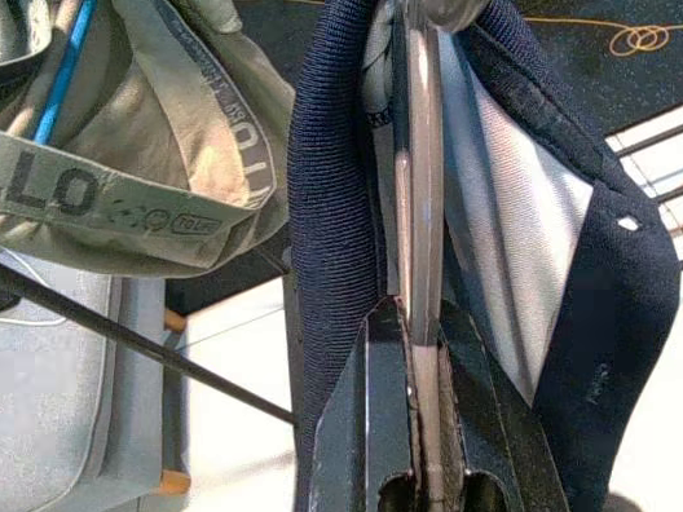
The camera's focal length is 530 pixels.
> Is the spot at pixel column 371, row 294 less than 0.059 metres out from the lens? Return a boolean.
false
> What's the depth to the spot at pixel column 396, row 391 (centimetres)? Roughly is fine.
8
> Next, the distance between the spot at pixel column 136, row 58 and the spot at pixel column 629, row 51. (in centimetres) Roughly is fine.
106
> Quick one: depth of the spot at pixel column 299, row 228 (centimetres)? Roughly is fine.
11
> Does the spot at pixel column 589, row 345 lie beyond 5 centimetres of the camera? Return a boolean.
true
